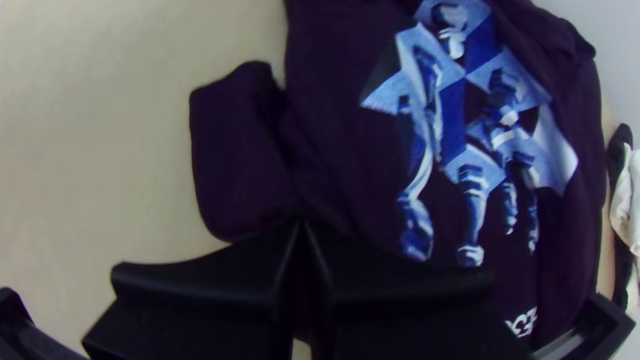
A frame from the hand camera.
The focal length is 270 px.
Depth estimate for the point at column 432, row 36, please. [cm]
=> roughly 16.2 centimeters
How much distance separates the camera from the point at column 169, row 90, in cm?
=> roughly 15.1 centimeters
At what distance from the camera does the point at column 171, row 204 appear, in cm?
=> roughly 14.3 centimeters
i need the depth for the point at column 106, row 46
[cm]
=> roughly 14.6 centimeters
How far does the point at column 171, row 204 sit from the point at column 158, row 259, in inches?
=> roughly 1.4 inches
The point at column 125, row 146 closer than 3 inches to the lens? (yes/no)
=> no
